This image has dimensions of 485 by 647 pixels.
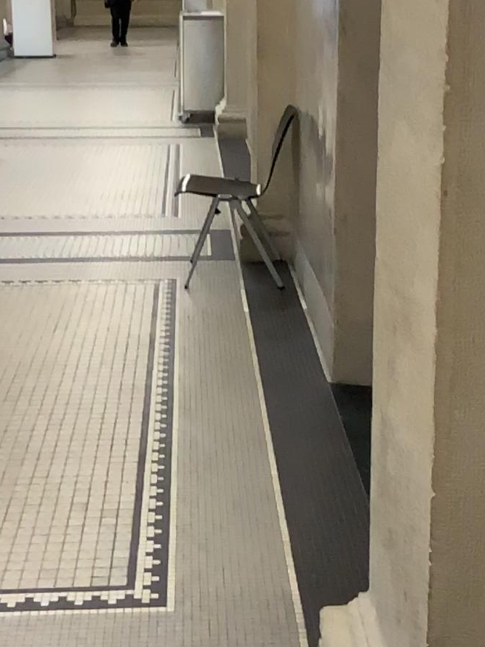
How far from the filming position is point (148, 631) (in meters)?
2.72

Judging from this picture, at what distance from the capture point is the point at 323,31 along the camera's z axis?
13.8 feet

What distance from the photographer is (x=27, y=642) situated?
2688 millimetres

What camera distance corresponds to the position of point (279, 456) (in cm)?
363

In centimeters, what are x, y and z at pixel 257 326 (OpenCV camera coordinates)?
(6, 1, 477)

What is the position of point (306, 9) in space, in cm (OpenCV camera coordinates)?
(25, -122, 443)

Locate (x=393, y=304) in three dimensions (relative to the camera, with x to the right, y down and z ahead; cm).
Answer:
(25, -3, 193)

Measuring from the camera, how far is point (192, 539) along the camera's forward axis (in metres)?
3.15

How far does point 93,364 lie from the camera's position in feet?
14.4

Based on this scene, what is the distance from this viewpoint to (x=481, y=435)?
1.71 m

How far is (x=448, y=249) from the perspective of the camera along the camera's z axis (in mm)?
1604

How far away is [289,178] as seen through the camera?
478 cm
